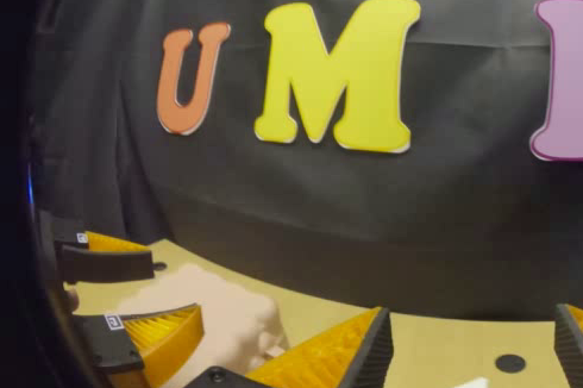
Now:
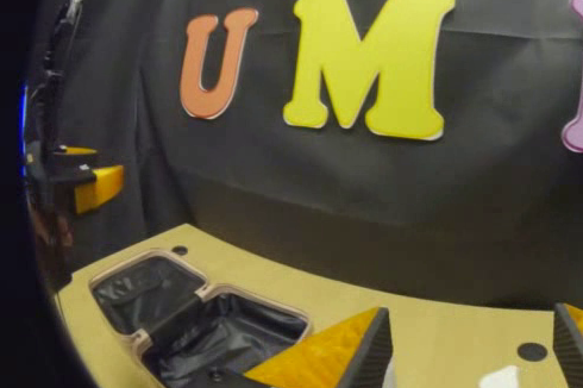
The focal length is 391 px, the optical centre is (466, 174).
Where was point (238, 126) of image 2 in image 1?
[212, 142]
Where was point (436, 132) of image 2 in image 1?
[403, 144]
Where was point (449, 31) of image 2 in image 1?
[414, 42]
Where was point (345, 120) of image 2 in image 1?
[314, 134]
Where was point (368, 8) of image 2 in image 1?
[335, 21]
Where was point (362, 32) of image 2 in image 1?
[329, 45]
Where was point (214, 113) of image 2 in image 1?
[189, 128]
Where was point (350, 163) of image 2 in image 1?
[319, 178]
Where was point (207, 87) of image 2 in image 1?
[182, 102]
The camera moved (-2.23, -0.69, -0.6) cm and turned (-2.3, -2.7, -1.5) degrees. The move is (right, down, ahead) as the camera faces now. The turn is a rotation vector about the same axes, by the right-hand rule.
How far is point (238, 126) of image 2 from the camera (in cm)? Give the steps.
Same point in image 1: (212, 142)
Lens distortion: too large to triangulate
Depth ~ 83.7 cm
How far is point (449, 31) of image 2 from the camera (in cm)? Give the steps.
Same point in image 1: (414, 42)
Lens distortion: too large to triangulate
Depth ~ 69.8 cm
